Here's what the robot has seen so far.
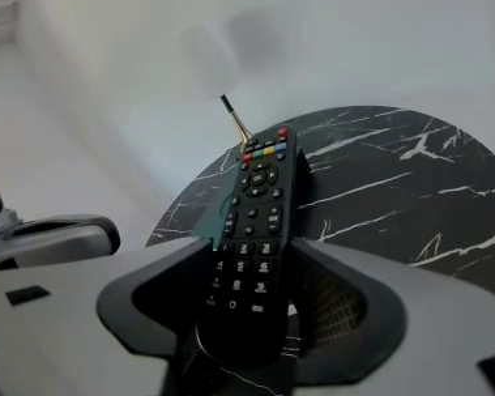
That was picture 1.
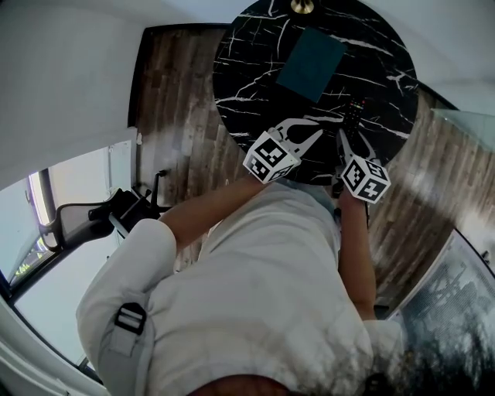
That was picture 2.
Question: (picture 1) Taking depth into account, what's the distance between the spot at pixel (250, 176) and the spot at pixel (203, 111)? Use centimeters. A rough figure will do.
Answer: 64

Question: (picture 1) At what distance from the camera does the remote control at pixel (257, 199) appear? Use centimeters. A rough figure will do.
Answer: 13

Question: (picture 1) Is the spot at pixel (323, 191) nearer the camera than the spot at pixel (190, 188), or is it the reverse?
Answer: spot at pixel (323, 191)

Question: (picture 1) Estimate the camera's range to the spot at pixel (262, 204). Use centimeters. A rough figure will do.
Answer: 12

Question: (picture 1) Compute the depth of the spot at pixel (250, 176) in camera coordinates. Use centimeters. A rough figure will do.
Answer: 13

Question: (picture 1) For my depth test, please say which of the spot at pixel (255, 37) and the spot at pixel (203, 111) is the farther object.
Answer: spot at pixel (203, 111)

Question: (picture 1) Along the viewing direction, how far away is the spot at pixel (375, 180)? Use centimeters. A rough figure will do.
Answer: 31

